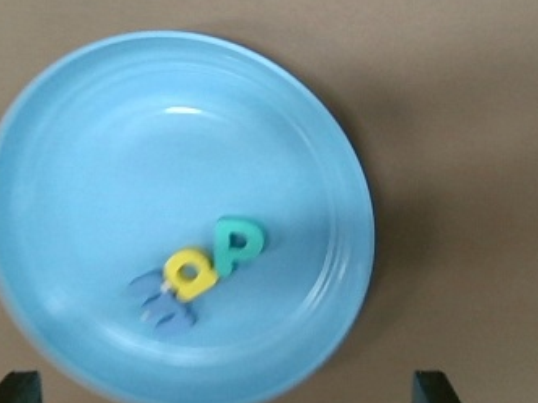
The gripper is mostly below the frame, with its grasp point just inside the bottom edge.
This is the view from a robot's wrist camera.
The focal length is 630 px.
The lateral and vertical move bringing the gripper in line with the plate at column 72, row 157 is 9.2 cm to the left and 4.3 cm up.
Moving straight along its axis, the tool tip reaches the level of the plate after 16.4 cm.
